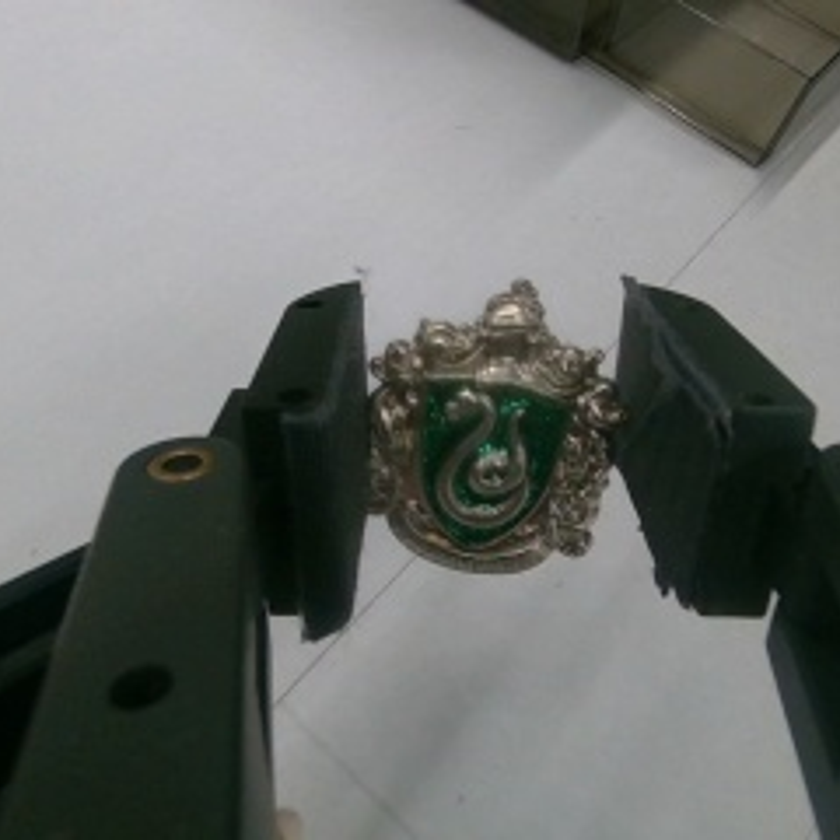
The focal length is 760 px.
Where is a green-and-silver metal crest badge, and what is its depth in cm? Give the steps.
Position in the image: (495, 435)
Opposite edges: (372, 427), (614, 427)
Apparent size = 614 - 372 = 242 px
Actual size ≈ 3.0 cm
Depth = focal length · actual size / apparent size = 760 · 3.0 / 242 = 9.4 cm
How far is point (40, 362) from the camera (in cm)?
18.8
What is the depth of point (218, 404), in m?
0.18
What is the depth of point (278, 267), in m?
0.21
